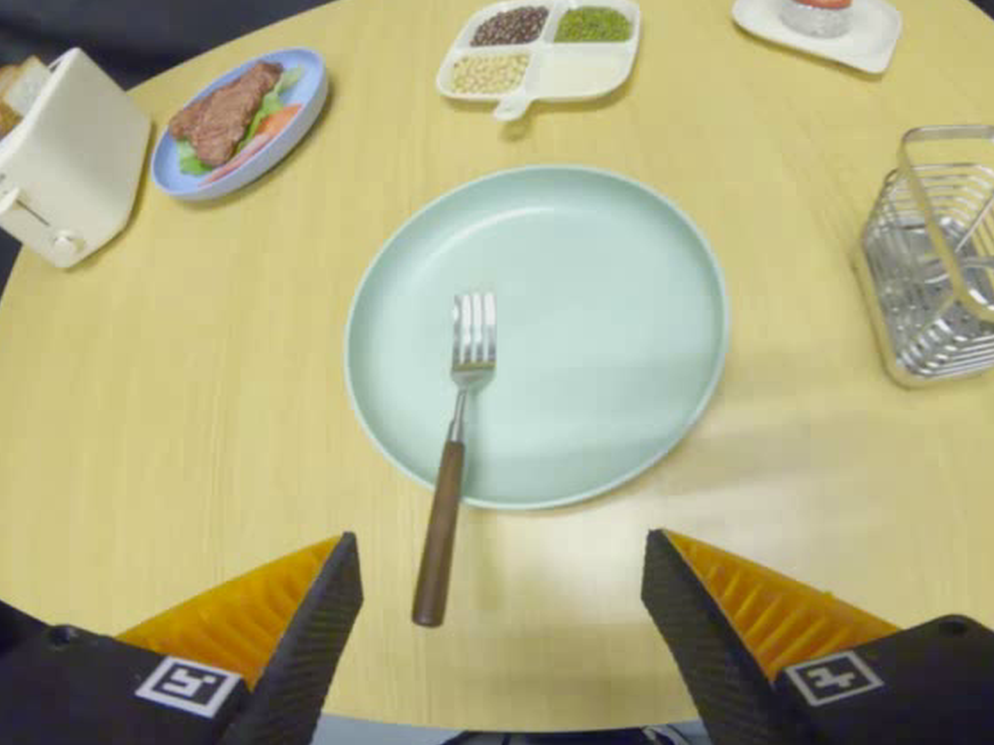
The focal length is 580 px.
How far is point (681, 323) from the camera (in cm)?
28.4
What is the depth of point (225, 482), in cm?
29.9
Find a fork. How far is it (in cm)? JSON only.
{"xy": [456, 444], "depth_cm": 25.5}
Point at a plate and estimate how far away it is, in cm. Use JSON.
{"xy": [604, 262], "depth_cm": 31.6}
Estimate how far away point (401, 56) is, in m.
0.507
